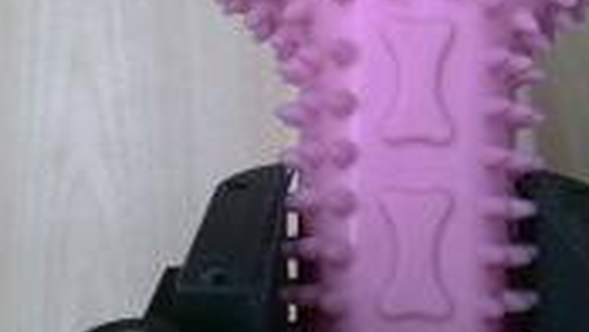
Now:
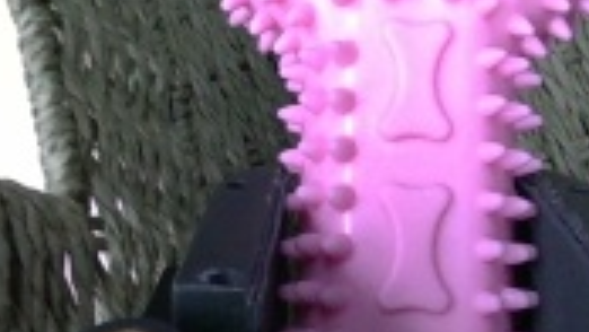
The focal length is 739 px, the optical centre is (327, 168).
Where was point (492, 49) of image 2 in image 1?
moved
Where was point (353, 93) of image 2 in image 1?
moved
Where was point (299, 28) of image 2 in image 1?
moved
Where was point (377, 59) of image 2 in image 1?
moved
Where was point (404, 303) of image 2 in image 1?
moved
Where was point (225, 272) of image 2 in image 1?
on the gripper
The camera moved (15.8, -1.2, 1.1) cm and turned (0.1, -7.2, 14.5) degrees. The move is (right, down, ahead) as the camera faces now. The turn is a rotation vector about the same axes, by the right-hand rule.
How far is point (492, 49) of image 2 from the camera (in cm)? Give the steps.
In image 1: it moved, so can't triangulate
Depth ≈ 7.8 cm
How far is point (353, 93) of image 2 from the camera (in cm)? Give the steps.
In image 1: it moved, so can't triangulate
Depth ≈ 7.8 cm
